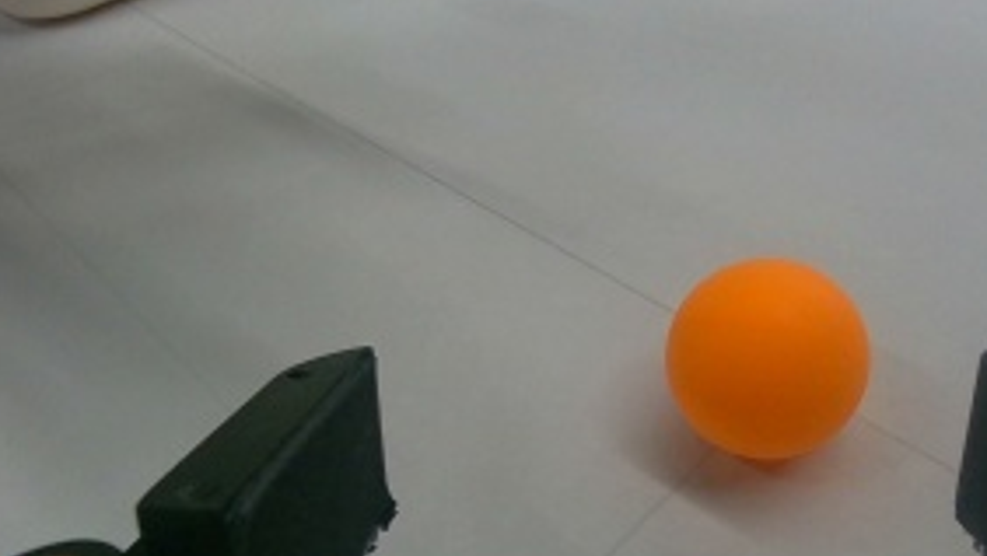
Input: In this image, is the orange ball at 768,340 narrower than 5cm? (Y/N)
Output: Y.
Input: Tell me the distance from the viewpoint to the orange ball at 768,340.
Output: 13.7cm.
